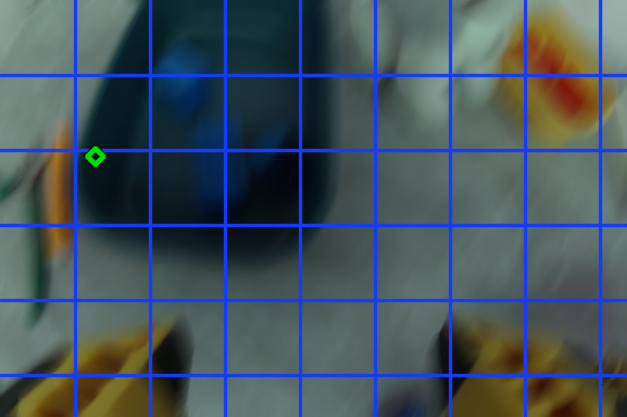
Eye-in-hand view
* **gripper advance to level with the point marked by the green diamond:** 12.7 cm
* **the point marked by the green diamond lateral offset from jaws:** 14.6 cm left
